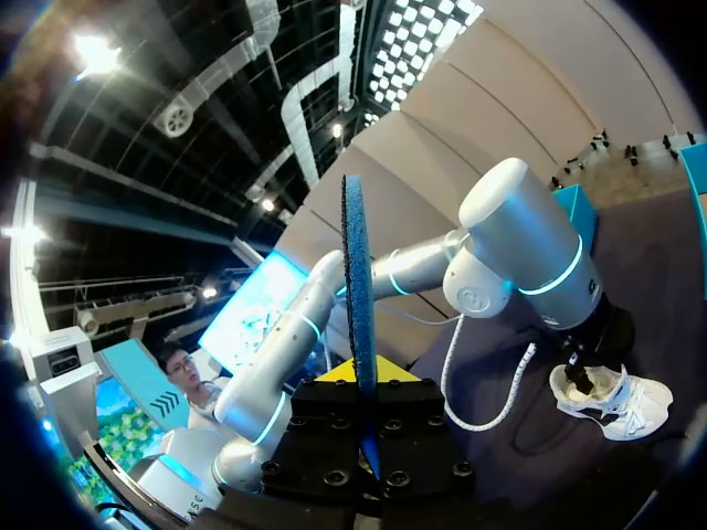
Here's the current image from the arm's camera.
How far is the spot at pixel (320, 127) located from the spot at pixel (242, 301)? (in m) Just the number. 5.80
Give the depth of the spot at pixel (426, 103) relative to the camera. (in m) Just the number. 1.85
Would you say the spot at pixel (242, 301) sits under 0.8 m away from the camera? No
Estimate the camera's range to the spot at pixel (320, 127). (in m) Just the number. 5.53
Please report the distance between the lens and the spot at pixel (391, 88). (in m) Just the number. 4.39
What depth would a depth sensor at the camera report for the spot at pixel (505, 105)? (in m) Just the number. 1.61
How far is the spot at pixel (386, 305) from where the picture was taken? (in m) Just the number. 2.06
